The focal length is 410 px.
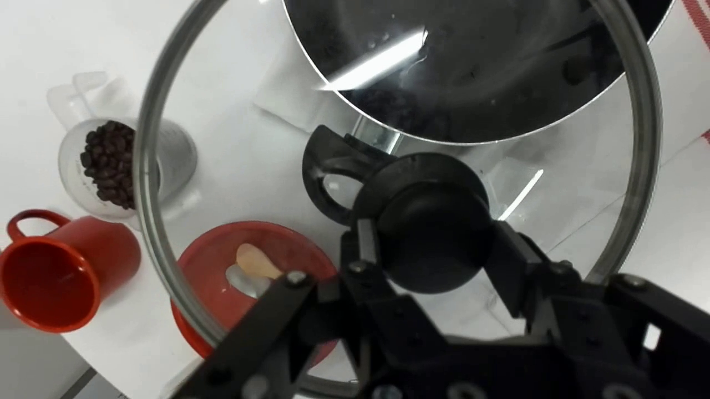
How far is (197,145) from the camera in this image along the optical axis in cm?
39.2

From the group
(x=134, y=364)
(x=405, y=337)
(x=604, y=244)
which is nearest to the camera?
(x=405, y=337)

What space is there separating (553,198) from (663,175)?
97mm

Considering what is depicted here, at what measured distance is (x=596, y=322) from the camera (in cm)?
9.6

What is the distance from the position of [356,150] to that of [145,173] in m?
0.133

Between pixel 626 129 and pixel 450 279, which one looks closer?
pixel 450 279

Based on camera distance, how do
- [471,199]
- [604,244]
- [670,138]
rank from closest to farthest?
1. [471,199]
2. [670,138]
3. [604,244]

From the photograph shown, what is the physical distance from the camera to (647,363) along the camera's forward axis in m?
0.118

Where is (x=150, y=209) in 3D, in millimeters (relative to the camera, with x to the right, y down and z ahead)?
(-102, 4, 201)

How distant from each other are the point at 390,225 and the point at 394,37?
18.8 cm

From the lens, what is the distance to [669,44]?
0.347 meters

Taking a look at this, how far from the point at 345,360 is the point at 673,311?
0.393 metres

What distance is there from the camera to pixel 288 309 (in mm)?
104

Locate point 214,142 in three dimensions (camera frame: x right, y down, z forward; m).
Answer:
(-0.135, -0.057, 0.391)

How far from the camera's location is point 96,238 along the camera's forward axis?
1.240ft

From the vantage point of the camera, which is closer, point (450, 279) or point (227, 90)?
point (450, 279)

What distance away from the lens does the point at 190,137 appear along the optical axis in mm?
391

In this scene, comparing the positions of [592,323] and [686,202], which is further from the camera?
[686,202]

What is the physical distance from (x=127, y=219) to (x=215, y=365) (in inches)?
12.52

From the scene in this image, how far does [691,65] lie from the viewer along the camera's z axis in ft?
1.147

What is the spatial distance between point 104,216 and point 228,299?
0.145 meters

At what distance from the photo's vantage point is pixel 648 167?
0.207 m

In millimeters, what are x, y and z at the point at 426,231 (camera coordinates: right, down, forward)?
(27, 12, 154)
